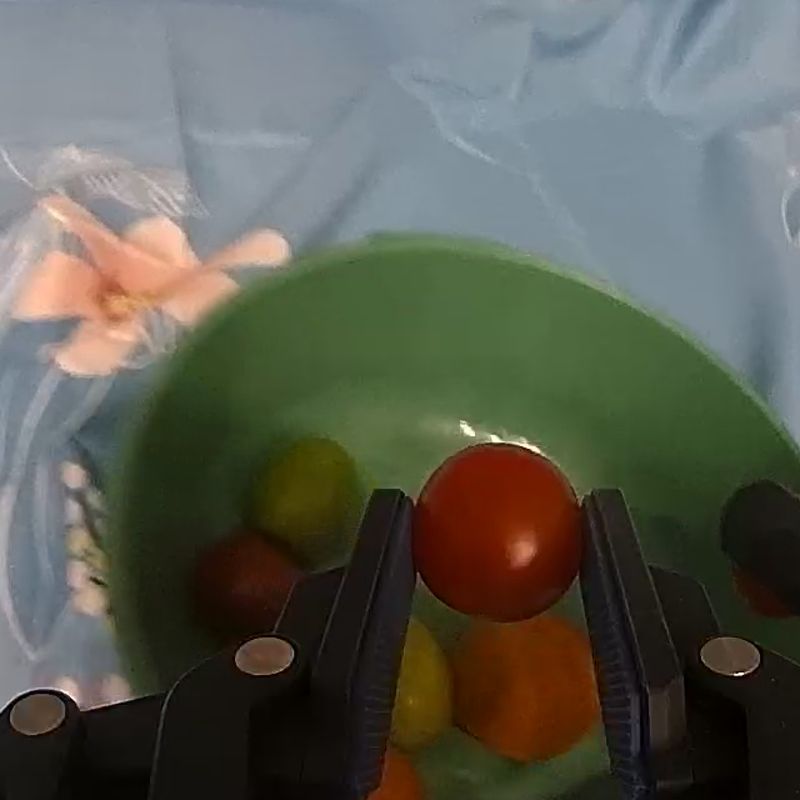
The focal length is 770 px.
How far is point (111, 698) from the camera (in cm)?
15.8
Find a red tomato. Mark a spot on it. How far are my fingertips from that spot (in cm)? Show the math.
Where the fingertips would meet: at (504, 513), depth ≈ 13.1 cm
Red tomato: at (499, 514), depth ≈ 11.6 cm
Forward = object depth − fingertip depth = 11.6 − 13.1 = -1.5 cm
Right of the fingertips ≈ -0.1 cm
Down from the fingertips ≈ -0.4 cm
Total distance = √(forward² + right² + down²) = √((-1.5)² + (-0.1)² + (-0.4)²) = 1.6 cm
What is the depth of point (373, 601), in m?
0.094
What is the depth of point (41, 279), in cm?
22.9
